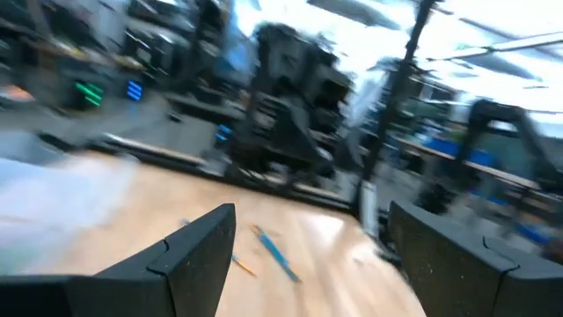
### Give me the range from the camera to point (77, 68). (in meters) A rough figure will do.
Around 4.11 meters.

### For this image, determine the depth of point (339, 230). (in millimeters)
Around 686 millimeters.

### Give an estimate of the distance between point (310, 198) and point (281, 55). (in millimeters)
Around 404 millimeters.

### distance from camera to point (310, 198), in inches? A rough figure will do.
Around 32 inches.

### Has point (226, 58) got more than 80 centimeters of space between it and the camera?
Yes.

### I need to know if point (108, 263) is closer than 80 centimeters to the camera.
Yes.

